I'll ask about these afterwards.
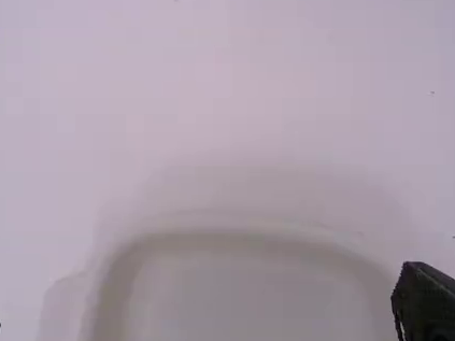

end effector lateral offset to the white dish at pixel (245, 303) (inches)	right 1.3
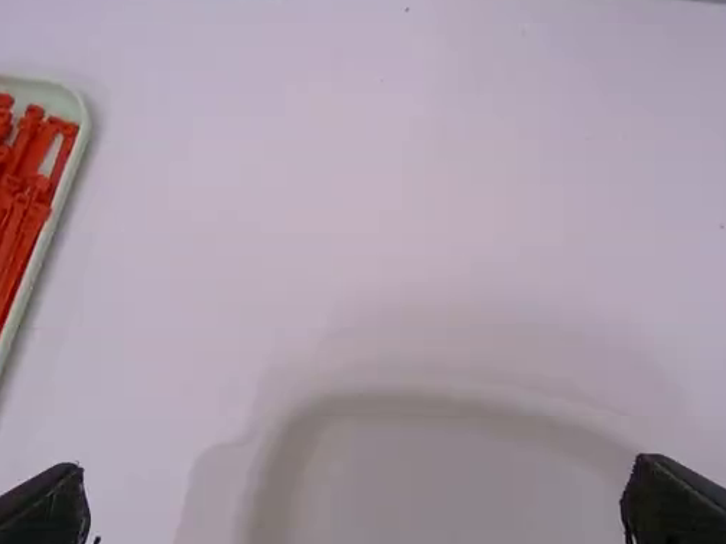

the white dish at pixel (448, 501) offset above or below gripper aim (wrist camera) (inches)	down 5.5
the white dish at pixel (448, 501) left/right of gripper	right
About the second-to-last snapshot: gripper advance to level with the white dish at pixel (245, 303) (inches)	5.0
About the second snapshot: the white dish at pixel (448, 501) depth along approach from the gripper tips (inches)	5.0
